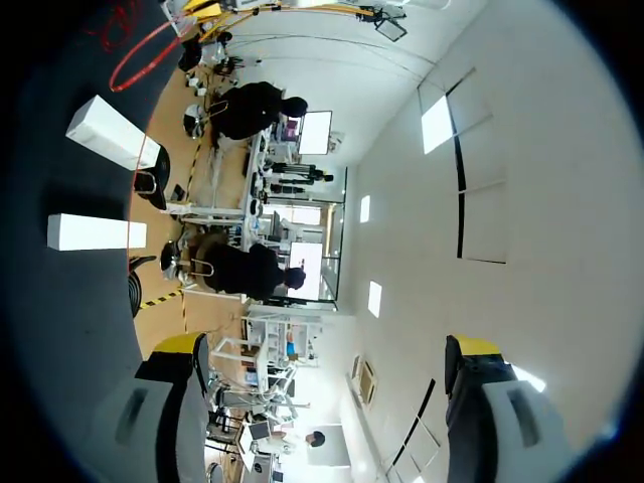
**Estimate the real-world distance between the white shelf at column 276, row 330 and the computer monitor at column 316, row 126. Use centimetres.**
401.0 centimeters.

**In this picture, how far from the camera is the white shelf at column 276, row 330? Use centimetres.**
431.8 centimeters.

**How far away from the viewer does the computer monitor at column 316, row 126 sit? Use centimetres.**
225.2 centimeters.

